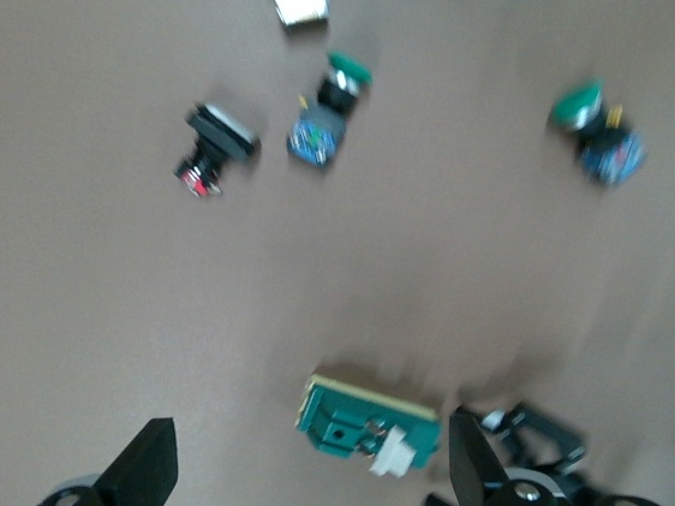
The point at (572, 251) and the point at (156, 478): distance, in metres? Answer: 0.378 metres
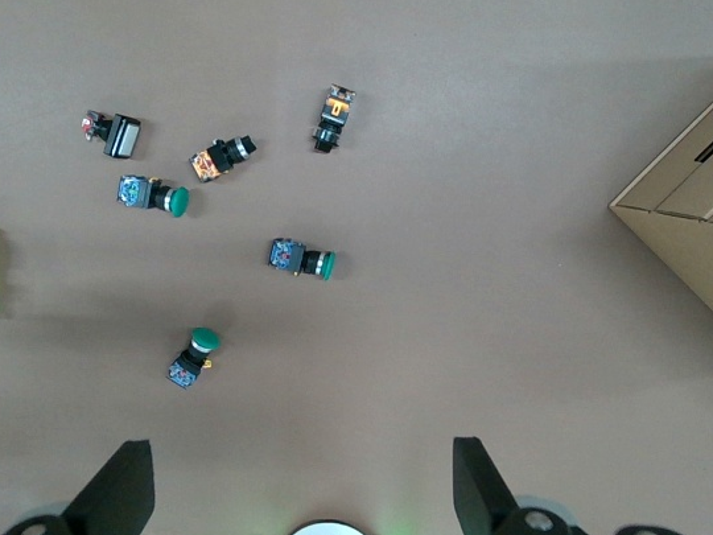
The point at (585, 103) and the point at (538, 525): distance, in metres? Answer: 0.621 metres
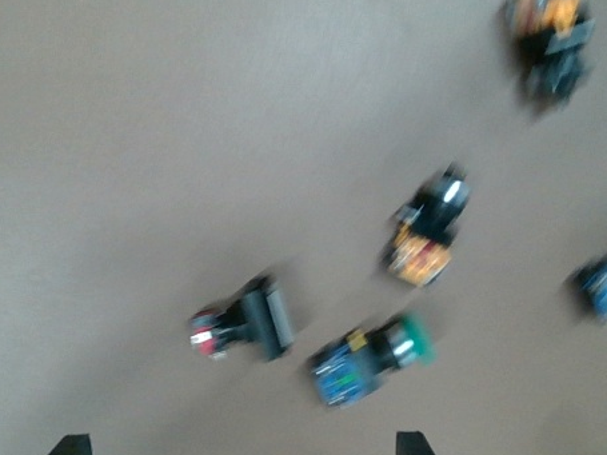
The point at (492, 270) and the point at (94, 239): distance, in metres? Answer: 0.279 metres
